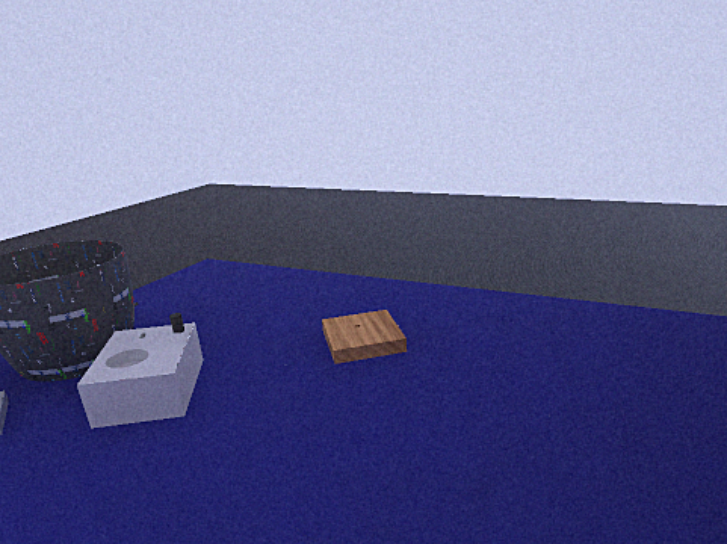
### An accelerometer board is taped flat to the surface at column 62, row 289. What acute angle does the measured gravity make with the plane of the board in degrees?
1

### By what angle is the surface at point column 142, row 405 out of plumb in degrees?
0

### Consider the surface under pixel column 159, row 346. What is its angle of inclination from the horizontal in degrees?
0

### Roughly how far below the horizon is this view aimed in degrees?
19

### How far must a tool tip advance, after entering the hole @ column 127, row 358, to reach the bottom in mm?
13

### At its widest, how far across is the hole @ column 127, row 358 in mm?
40

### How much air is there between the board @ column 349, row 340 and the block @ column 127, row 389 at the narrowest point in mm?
145

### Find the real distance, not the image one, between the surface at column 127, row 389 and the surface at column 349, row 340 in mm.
233

